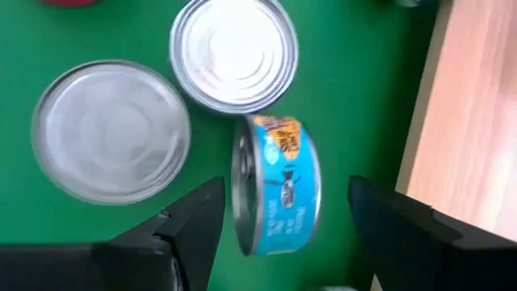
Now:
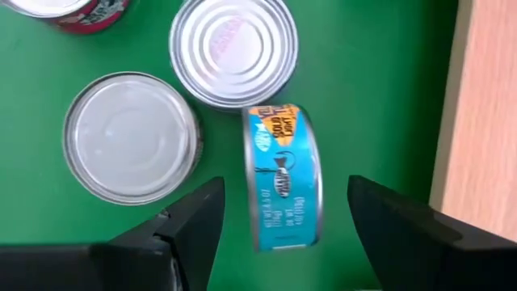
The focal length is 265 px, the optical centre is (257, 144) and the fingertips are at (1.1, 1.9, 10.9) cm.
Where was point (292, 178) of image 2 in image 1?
[296, 191]
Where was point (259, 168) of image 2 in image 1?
[268, 180]
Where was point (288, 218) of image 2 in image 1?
[288, 227]
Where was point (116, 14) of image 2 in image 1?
out of view
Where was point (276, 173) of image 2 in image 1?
[283, 186]
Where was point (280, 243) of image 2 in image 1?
[276, 249]
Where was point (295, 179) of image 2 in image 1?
[299, 192]
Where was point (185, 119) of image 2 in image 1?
[179, 118]
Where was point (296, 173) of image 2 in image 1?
[300, 187]
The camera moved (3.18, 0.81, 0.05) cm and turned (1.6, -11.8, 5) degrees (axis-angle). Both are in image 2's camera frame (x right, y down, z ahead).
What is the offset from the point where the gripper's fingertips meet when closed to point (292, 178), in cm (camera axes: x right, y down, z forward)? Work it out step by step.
In image 1: (296, 191)
Lens distortion: small
With the camera's turn undone = (296, 191) rotated by (-1.6, 11.8, -5) degrees = (359, 195)
Shift in x = 359 - 292 = 67 px
Pixels from centre = 359 - 257 = 102 px
Depth = (focal length * move right - pixels from centre * move ahead) / shift = (265 * 3.18 - 102 * 0.05) / 67 = (842.7 - 5.1) / 67 = 837.6 / 67 = 12.5 cm
Right of the camera = (x - centre x) * depth / focal length = (292 - 257) * 12.5 / 265 = 1.7 cm
Down from the camera = (y - centre y) * depth / focal length = (178 - 144) * 12.5 / 265 = 1.6 cm
From the fingertips = (right, down, depth) - fingertips = (1.7, 1.6, 12.5) - (1.1, 1.9, 10.9) = (0.6, -0.3, 1.6) cm
Between the fingers? no
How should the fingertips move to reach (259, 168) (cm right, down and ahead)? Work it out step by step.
In image 1: (268, 180)
Lens distortion: small
With the camera's turn undone = (268, 180) rotated by (-1.6, 11.8, -5) degrees = (328, 185)
Shift in x = 328 - 259 = 69 px
Pixels from centre = 328 - 257 = 71 px
Depth = (focal length * move right - pixels from centre * move ahead) / shift = (265 * 3.18 - 71 * 0.05) / 69 = (842.7 - 3.55) / 69 = 839.15 / 69 = 12.2 cm
Right of the camera = (x - centre x) * depth / focal length = (259 - 257) * 12.2 / 265 = 0.1 cm
Down from the camera = (y - centre y) * depth / focal length = (168 - 144) * 12.2 / 265 = 1.1 cm
From the fingertips = (right, down, depth) - fingertips = (0.1, 1.1, 12.2) - (1.1, 1.9, 10.9) = (-1.0, -0.8, 1.3) cm
Between the fingers? maybe
